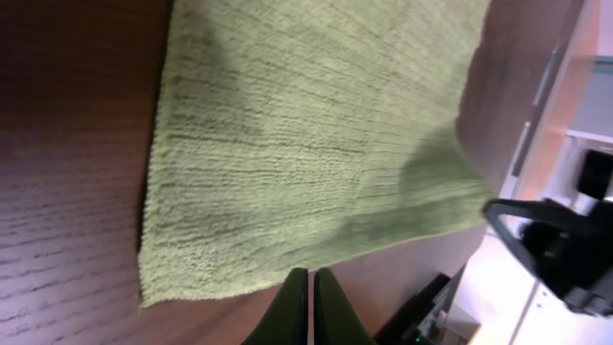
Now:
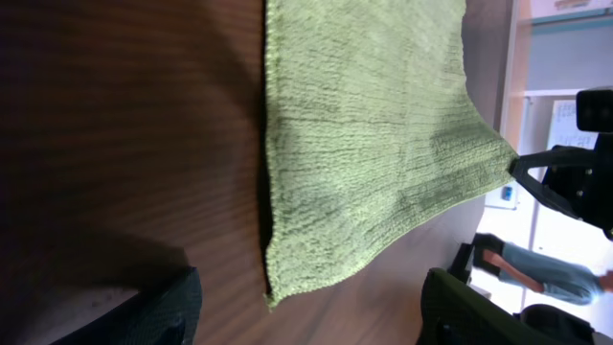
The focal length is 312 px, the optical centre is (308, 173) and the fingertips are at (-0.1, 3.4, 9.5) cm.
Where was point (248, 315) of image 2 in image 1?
[113, 310]
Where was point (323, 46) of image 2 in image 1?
[248, 68]
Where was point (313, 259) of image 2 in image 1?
[195, 272]
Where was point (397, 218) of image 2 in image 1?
[334, 244]
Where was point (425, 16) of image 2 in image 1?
[418, 45]
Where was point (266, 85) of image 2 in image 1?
[158, 102]
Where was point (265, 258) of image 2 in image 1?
[138, 262]
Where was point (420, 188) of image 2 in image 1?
[375, 217]
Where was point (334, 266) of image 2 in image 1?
[220, 283]
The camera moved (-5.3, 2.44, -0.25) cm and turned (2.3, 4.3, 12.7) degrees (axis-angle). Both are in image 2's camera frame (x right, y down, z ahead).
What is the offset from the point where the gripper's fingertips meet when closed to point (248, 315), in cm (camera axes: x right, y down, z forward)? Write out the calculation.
In image 1: (113, 310)
Lens distortion: small
Corrected for the turn = (113, 310) rotated by (-2.3, -4.3, -12.7) degrees = (114, 378)
Shift in x = 114 - 248 = -134 px
Pixels from centre = 114 - 308 = -194 px
Depth = (focal length · move right - pixels from centre · move ahead) / shift = (312 · (-5.3) - (-194) · (-0.25)) / (-134) = (-1653.6 - 48.5) / (-134) = -1702.1 / (-134) = 12.7 cm
Right of the camera = (x - centre x) · depth / focal length = (248 - 308) · 12.7 / 312 = -2.4 cm
Down from the camera = (y - centre y) · depth / focal length = (315 - 173) · 12.7 / 312 = 5.8 cm
From the fingertips = (right, down, depth) - fingertips = (-2.4, 5.8, 12.7) - (-0.1, 3.4, 9.5) = (-2.3, 2.4, 3.2) cm
Between the fingers? no
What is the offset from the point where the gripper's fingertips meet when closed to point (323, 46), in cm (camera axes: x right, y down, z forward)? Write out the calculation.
In image 1: (248, 68)
Lens distortion: small
Corrected for the turn = (248, 68) rotated by (-2.3, -4.3, -12.7) degrees = (204, 98)
Shift in x = 204 - 323 = -119 px
Pixels from centre = 204 - 308 = -104 px
Depth = (focal length · move right - pixels from centre · move ahead) / shift = (312 · (-5.3) - (-104) · (-0.25)) / (-119) = (-1653.6 - 26) / (-119) = -1679.6 / (-119) = 14.1 cm
Right of the camera = (x - centre x) · depth / focal length = (323 - 308) · 14.1 / 312 = 0.7 cm
Down from the camera = (y - centre y) · depth / focal length = (46 - 173) · 14.1 / 312 = -5.7 cm
From the fingertips = (right, down, depth) - fingertips = (0.7, -5.7, 14.1) - (-0.1, 3.4, 9.5) = (0.8, -9.1, 4.6) cm
Between the fingers? no
